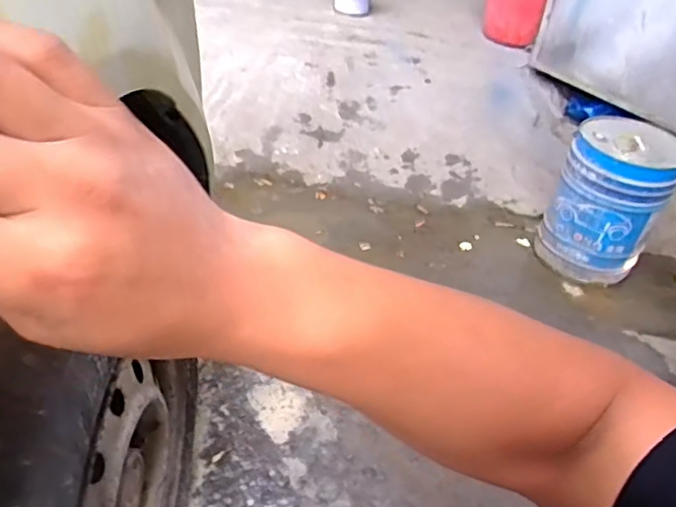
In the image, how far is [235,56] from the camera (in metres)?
2.165

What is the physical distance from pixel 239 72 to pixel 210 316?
6.685 feet

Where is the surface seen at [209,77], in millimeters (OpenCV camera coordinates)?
(-423, -578, 1982)

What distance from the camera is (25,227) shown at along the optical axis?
159 millimetres

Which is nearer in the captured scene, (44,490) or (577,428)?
(577,428)

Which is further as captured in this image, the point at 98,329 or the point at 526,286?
the point at 526,286

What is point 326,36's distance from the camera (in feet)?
7.674

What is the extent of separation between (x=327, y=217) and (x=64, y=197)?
149.3cm

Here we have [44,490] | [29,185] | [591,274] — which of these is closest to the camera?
[29,185]

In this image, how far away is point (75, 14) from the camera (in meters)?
0.358

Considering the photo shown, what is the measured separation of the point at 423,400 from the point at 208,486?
78.8 cm

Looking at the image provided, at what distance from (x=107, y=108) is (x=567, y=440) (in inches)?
9.23

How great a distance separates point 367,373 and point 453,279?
1.309 m

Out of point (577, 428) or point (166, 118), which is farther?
point (166, 118)

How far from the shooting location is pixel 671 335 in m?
1.401

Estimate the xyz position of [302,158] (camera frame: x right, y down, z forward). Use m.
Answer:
(-0.109, -0.293, 1.834)

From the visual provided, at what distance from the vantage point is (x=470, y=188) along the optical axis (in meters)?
1.763

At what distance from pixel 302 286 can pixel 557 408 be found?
5.37 inches

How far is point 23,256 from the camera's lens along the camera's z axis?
0.157m

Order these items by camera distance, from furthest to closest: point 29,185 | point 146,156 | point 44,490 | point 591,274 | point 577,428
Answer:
1. point 591,274
2. point 44,490
3. point 577,428
4. point 146,156
5. point 29,185

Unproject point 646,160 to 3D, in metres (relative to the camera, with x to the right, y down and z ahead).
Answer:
(0.699, -0.208, 1.294)

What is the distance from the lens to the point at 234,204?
163.1cm

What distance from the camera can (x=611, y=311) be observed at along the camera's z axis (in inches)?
56.48
